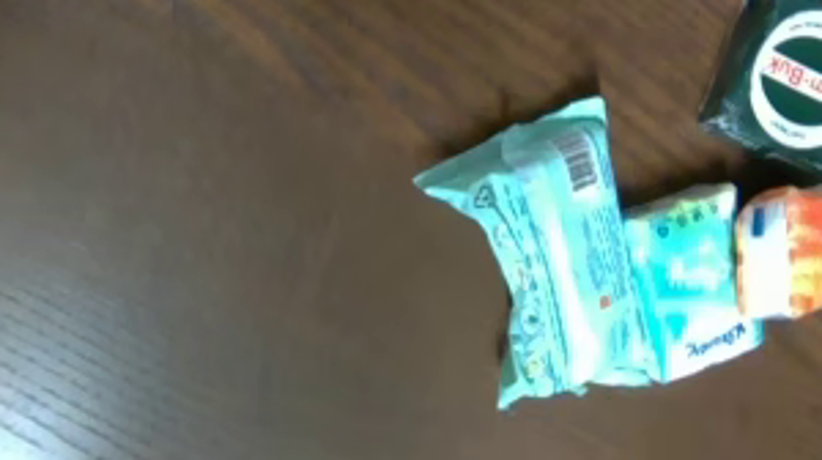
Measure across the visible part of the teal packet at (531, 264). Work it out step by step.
Physical size ≈ 11.1 cm
Endpoints: (508, 129), (554, 394)
Size in pixels = √((554 - 508)² + (394 - 129)²) = 269 px
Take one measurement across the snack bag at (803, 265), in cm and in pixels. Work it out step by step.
Physical size ≈ 5.0 cm
Endpoints: (800, 190), (805, 313)
Size in pixels = √((805 - 800)² + (313 - 190)²) = 123 px
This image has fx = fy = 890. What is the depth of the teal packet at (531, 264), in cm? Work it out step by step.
Distance from the camera = focal length × physical size / size in pixels = 890 × 11.1 / 269 = 36.7 cm
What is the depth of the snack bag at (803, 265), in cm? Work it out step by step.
Distance from the camera = focal length × physical size / size in pixels = 890 × 5.0 / 123 = 36.2 cm
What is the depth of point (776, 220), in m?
0.354
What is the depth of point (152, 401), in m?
0.373
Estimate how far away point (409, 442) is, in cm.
39.7
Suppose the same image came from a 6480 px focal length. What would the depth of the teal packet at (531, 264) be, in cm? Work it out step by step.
Distance from the camera = focal length × physical size / size in pixels = 6480 × 11.1 / 269 = 267.4 cm
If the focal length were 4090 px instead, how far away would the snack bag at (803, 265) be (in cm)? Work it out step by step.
Distance from the camera = focal length × physical size / size in pixels = 4090 × 5.0 / 123 = 166.3 cm
